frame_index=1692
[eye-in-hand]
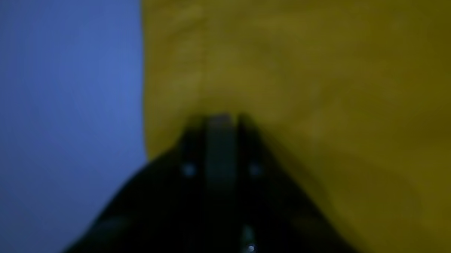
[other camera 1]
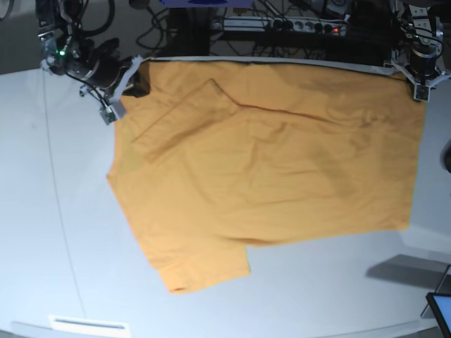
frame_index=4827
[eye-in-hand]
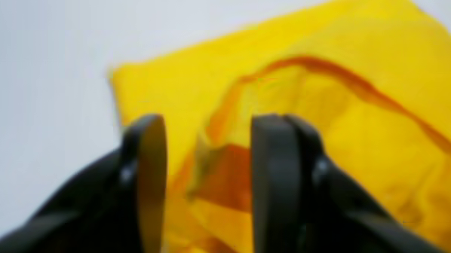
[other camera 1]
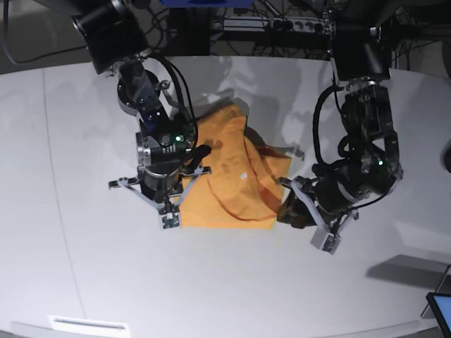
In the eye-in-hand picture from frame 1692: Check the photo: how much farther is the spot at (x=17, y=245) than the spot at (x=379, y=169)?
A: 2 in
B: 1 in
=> A
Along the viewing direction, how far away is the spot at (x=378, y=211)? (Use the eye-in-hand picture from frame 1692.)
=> 4 in
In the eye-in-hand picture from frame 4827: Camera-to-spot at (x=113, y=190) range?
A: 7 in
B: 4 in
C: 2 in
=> B
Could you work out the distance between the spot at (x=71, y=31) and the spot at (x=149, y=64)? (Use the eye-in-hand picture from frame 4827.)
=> 2 in
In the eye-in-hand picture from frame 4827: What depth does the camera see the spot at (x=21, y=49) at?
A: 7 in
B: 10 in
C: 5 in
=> B
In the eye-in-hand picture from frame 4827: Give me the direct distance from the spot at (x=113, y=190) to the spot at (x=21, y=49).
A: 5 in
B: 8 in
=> B
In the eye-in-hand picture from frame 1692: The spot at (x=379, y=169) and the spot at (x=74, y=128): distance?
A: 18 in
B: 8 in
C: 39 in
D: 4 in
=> D
